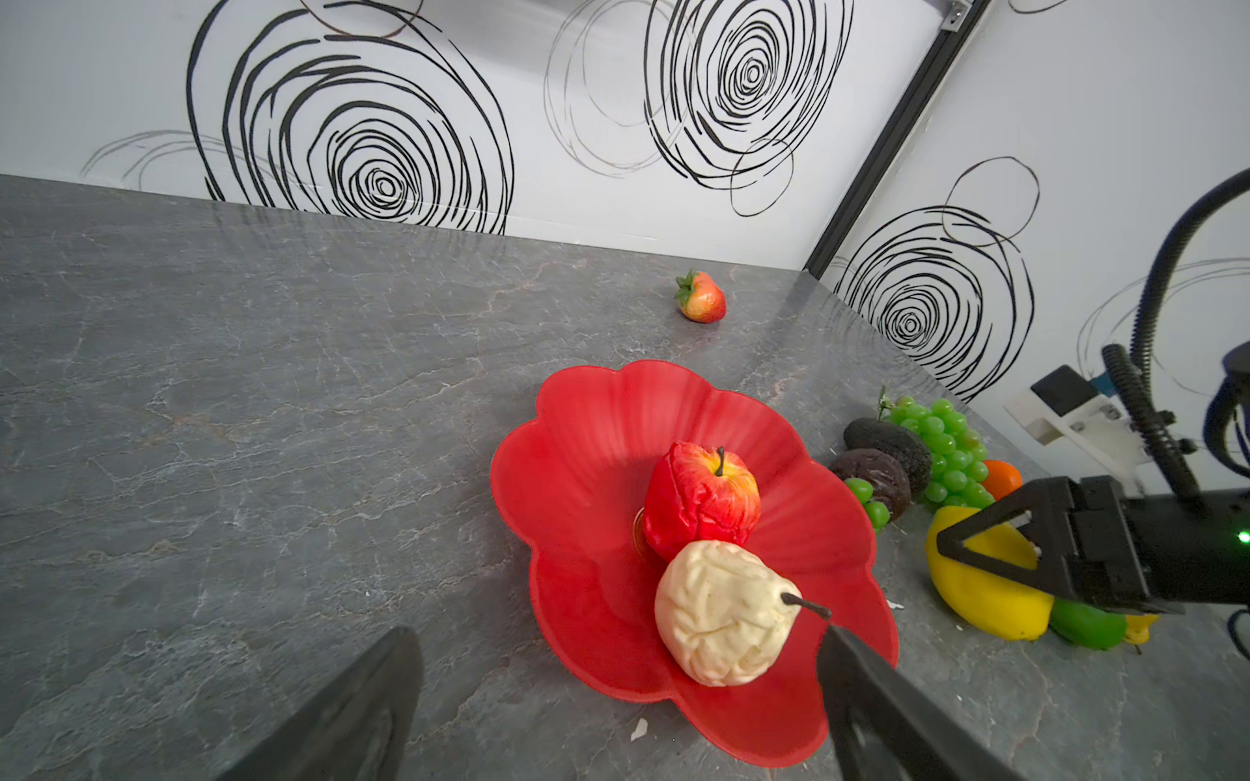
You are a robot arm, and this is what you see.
**Which is it for the strawberry @ (700, 299) to reach the red fruit bowl @ (570, 470): farther from the camera, or closer to it?**
closer

**Which direction on screen, down or up, brings the red fruit bowl @ (570, 470) to the strawberry @ (700, 299)?**
up

**Is the 1 inch finger gap too small to fit the strawberry @ (700, 299)? True or false?**
true

